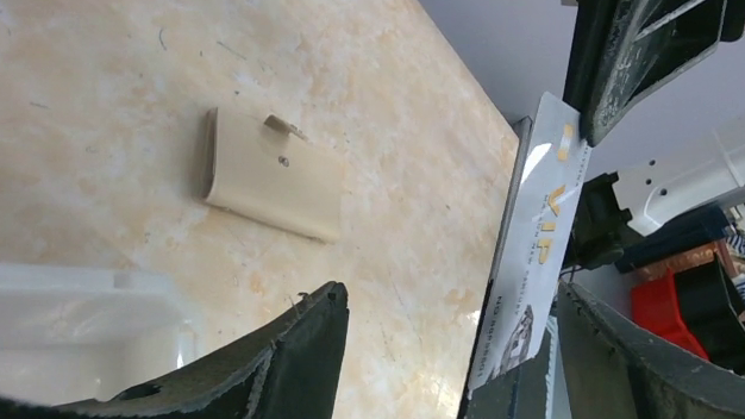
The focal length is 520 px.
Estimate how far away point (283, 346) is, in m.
0.092
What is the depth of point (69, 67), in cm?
29.1
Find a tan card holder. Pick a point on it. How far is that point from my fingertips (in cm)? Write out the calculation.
Where the fingertips would meet: at (450, 291), depth ≈ 14.9 cm
Tan card holder: at (271, 176), depth ≈ 36.0 cm
Forward = object depth - fingertip depth = 36.0 - 14.9 = 21.1 cm
Right of the fingertips ≈ -12.5 cm
Down from the fingertips ≈ -5.3 cm
Total distance = √(forward² + right² + down²) = √(21.1² + (-12.5)² + (-5.3)²) = 25.1 cm
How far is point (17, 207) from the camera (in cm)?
24.6
